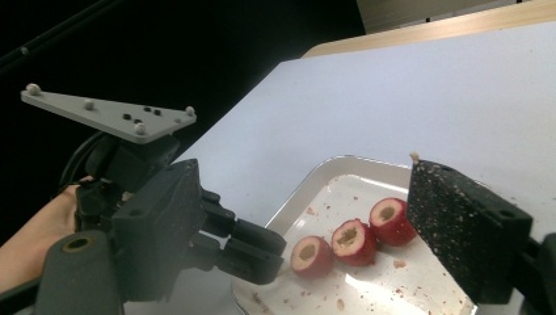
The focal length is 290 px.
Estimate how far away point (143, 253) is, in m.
0.063
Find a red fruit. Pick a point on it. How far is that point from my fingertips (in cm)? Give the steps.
Where the fingertips would meet: at (300, 173), depth ~ 11.2 cm
Red fruit: at (392, 229), depth ~ 17.5 cm
Ahead = object depth - fingertip depth = 17.5 - 11.2 = 6.3 cm
Right of the fingertips ~ 6.2 cm
Down from the fingertips ~ 3.8 cm
Straight-line distance = sqrt(ahead**2 + right**2 + down**2) = sqrt(6.3**2 + 6.2**2 + 3.8**2) = 9.6 cm
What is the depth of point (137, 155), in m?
0.162
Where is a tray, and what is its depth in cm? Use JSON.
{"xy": [405, 285], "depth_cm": 16.6}
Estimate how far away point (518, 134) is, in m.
0.204
